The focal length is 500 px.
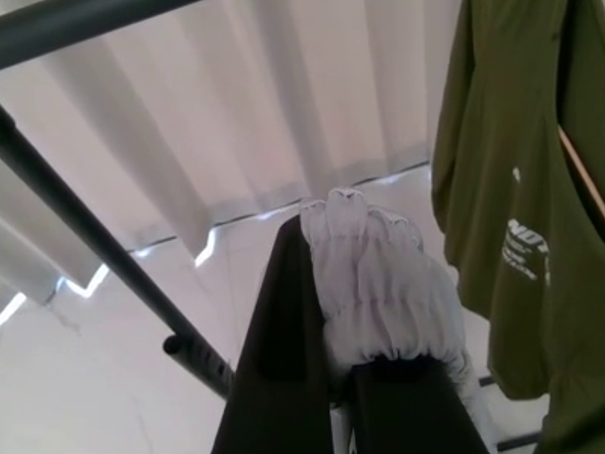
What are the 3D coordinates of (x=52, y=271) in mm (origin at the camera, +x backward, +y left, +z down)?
(-1544, 813, 146)

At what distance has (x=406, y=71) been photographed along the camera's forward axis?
4.170 ft

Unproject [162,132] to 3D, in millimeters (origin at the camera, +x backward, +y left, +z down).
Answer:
(-1273, 366, -246)

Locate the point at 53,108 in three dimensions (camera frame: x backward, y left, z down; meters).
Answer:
(-1.087, 0.564, -0.269)

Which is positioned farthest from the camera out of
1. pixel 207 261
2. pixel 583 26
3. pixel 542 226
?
pixel 207 261

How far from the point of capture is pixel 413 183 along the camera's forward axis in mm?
1570

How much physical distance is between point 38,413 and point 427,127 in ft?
4.625

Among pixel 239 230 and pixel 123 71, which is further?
pixel 239 230

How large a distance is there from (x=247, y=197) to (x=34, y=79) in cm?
70.8

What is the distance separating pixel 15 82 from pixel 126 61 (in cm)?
23.3

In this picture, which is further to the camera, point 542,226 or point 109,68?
point 109,68

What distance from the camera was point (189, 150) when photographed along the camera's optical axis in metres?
1.341

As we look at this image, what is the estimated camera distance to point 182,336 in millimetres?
568

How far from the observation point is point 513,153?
47.2 cm

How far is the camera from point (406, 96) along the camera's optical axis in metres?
1.341

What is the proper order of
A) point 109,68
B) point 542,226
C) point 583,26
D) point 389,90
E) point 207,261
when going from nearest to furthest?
1. point 583,26
2. point 542,226
3. point 109,68
4. point 389,90
5. point 207,261

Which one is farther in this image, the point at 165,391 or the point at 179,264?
the point at 179,264

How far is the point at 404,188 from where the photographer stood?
1568 millimetres

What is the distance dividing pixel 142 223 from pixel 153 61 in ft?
1.955

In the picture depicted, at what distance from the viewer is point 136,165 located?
4.039 ft

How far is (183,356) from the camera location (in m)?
0.571

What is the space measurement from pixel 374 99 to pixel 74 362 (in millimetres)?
1162

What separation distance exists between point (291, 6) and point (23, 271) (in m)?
1.125
